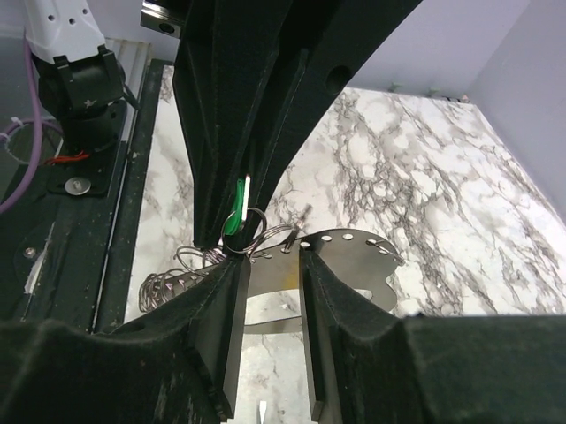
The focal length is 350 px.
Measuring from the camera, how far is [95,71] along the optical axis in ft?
1.29

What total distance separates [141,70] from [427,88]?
652 mm

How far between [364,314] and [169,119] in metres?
0.56

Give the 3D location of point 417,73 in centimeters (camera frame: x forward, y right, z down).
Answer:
(81.0, 31.1, -33.2)

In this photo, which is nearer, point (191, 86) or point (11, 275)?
point (191, 86)

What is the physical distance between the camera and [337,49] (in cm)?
10.1

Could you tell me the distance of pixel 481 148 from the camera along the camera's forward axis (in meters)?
0.71

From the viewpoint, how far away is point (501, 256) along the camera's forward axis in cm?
53.6

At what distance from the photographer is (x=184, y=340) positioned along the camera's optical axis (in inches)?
2.67

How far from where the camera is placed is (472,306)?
1.532 feet

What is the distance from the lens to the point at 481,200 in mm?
608

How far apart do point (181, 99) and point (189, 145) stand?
0.066ft

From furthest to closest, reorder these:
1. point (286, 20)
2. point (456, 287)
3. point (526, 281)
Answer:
1. point (526, 281)
2. point (456, 287)
3. point (286, 20)

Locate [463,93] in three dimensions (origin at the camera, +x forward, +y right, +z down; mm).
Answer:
(870, 451, -308)

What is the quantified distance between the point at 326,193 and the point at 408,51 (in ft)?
1.47

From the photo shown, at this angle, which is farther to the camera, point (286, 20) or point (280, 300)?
point (280, 300)

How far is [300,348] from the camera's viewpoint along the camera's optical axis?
385 mm
